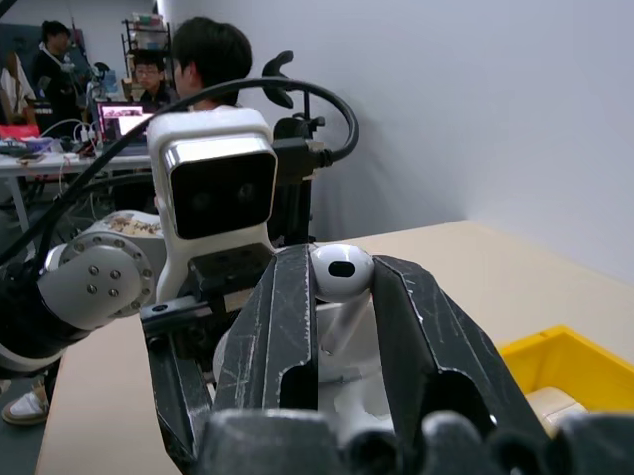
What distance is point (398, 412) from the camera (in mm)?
73

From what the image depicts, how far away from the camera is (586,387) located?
362mm

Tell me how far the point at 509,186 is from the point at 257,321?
814mm

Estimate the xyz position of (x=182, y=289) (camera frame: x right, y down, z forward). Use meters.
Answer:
(-0.058, 0.023, 0.170)

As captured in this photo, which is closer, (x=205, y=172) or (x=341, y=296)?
(x=341, y=296)

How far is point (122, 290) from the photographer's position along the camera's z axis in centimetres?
23.1

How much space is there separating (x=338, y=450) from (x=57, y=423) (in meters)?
0.390

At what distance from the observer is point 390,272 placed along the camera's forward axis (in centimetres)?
8.6

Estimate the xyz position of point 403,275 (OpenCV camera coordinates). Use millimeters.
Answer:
(17, 8, 80)

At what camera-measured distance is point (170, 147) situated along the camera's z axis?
140 millimetres

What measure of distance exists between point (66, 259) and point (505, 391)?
0.241 meters

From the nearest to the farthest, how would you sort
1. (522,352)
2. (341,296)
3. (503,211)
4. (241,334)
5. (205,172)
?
(241,334) < (341,296) < (205,172) < (522,352) < (503,211)

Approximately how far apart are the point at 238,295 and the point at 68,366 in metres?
0.354

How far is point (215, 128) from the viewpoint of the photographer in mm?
143

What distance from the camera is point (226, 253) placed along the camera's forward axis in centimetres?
16.9

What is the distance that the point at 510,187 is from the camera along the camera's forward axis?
0.774m

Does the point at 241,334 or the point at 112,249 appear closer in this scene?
the point at 241,334

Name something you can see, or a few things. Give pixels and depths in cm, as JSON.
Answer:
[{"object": "earbud", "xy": [340, 272], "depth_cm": 9.6}]
